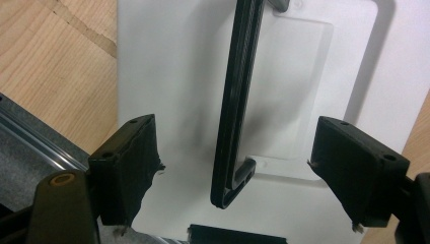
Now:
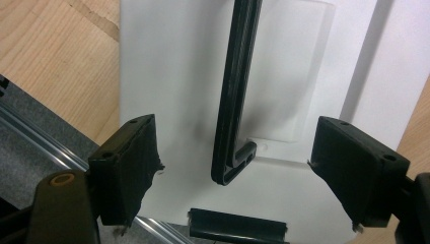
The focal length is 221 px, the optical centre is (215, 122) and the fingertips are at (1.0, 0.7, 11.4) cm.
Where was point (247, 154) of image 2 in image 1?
[247, 172]
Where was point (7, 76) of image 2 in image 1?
[4, 93]
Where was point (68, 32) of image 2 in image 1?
[65, 48]
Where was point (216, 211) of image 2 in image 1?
[218, 228]
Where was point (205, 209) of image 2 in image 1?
[206, 226]
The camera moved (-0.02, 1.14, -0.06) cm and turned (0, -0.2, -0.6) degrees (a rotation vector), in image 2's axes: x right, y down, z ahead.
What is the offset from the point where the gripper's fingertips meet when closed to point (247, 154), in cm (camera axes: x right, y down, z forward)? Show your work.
Match in image 1: (247, 172)
Lens distortion: small
Corrected for the turn = (247, 172) rotated by (0, 0.2, 0.6) degrees = (247, 172)
Parallax in y = 172 - 154 = 18 px
Pixels from centre = 172 - 122 = 50 px
Depth = (focal length × move down - pixels from centre × move ahead) / parallax = (221 × 1.14 - 50 × (-0.06)) / 18 = (251.94 - (-3)) / 18 = 254.94 / 18 = 14.2 cm
Right of the camera = (x - centre x) × depth / focal length = (247 - 215) × 14.2 / 221 = 2.1 cm
Down from the camera = (y - centre y) × depth / focal length = (154 - 122) × 14.2 / 221 = 2.1 cm
From the fingertips = (right, down, depth) - fingertips = (2.1, 2.1, 14.2) - (1.0, 0.7, 11.4) = (1.1, 1.4, 2.8) cm
Would closing now pinch that exact spot? no
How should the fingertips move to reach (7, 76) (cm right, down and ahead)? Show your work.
Match in image 1: (4, 93)
Lens distortion: small
Corrected for the turn = (4, 93) rotated by (0, 0.2, 0.6) degrees = (6, 91)
Parallax in y = 91 - 76 = 15 px
Pixels from centre = 91 - 122 = -31 px
Depth = (focal length × move down - pixels from centre × move ahead) / parallax = (221 × 1.14 - (-31) × (-0.06)) / 15 = (251.94 - 1.86) / 15 = 250.08 / 15 = 16.7 cm
Right of the camera = (x - centre x) × depth / focal length = (7 - 215) × 16.7 / 221 = -15.7 cm
Down from the camera = (y - centre y) × depth / focal length = (76 - 122) × 16.7 / 221 = -3.5 cm
From the fingertips = (right, down, depth) - fingertips = (-15.7, -3.5, 16.7) - (1.0, 0.7, 11.4) = (-16.7, -4.2, 5.3) cm
Would closing now pinch that exact spot? no
